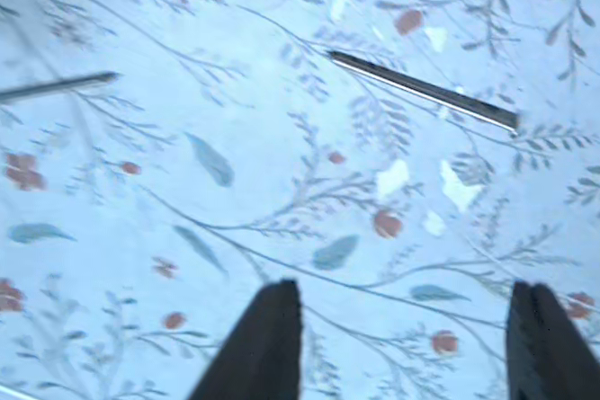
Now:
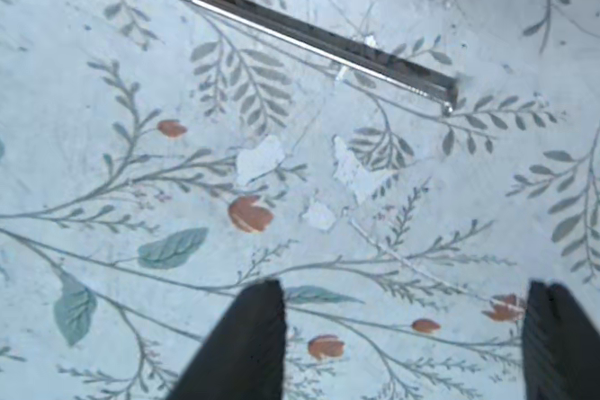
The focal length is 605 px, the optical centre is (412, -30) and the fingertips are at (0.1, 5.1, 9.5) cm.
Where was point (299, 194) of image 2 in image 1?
[419, 206]
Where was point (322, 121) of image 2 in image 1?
[432, 148]
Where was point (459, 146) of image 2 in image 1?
[525, 165]
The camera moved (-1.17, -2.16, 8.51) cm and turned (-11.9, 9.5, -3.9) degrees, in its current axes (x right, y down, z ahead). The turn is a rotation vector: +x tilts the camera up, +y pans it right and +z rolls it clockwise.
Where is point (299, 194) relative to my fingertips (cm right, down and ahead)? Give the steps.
Same point in image 1: (419, 206)
Lens distortion: small
With the camera's turn undone = (419, 206) rotated by (11.9, -9.5, 3.9) degrees = (309, 69)
Shift in y = 69 - 194 = -125 px
Pixels from centre = 69 - (-30) = 99 px
Depth = (focal length * move down - pixels from centre * move ahead) / shift = (605 * (-2.16) - 99 * 8.51) / (-125) = (-1306.8 - 842.49) / (-125) = -2149.29 / (-125) = 17.2 cm
Right of the camera: about -3.2 cm
Down from the camera: about 6.0 cm
Offset = (right, down, depth) - fingertips = (-3.2, 6.0, 17.2) - (0.1, 5.1, 9.5) = (-3.3, 0.9, 7.7) cm
Between the fingers? no
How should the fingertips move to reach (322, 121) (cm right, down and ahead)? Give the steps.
Same point in image 1: (432, 148)
Lens distortion: small
With the camera's turn undone = (432, 148) rotated by (11.9, -9.5, 3.9) degrees = (324, 16)
Shift in y = 16 - 121 = -105 px
Pixels from centre = 16 - (-30) = 46 px
Depth = (focal length * move down - pixels from centre * move ahead) / shift = (605 * (-2.16) - 46 * 8.51) / (-105) = (-1306.8 - 391.46) / (-105) = -1698.26 / (-105) = 16.2 cm
Right of the camera: about -2.4 cm
Down from the camera: about 3.8 cm
Offset = (right, down, depth) - fingertips = (-2.4, 3.8, 16.2) - (0.1, 5.1, 9.5) = (-2.5, -1.3, 6.7) cm
Between the fingers? no
